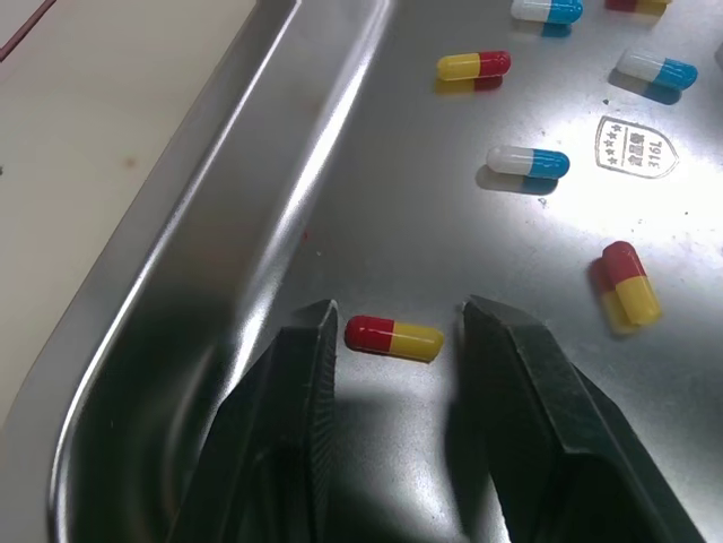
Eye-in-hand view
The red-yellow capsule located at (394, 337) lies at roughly 10 cm from the camera.
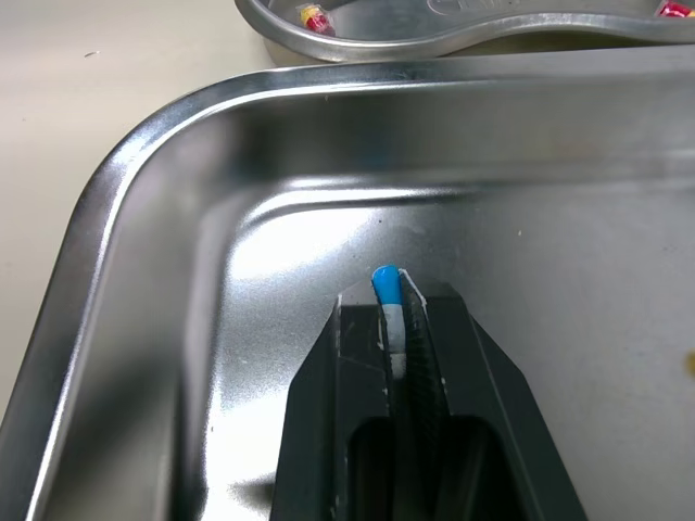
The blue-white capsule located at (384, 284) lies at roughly 10 cm from the camera.
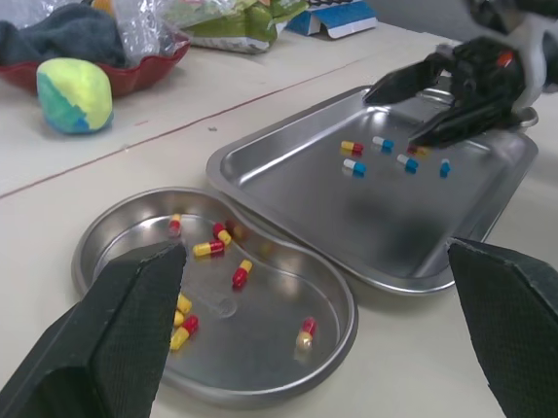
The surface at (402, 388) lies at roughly 19 cm from the camera.
